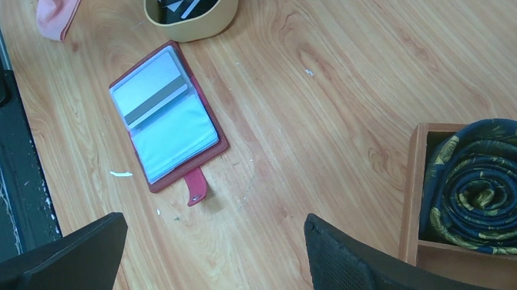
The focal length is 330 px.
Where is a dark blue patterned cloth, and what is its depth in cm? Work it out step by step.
Location: (487, 208)
Edges: (485, 252), (491, 119)
Size in the image = sqrt((491 - 485)^2 + (252 - 119)^2) = 133 px
Real size ≈ 8.7 cm
Distance = focal length * real size / size in the image = 330 * 8.7 / 133 = 21.6 cm
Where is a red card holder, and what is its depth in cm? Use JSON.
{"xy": [187, 171], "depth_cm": 36.3}
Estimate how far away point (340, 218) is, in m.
0.303
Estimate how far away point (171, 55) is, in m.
0.381
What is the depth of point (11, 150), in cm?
47.4
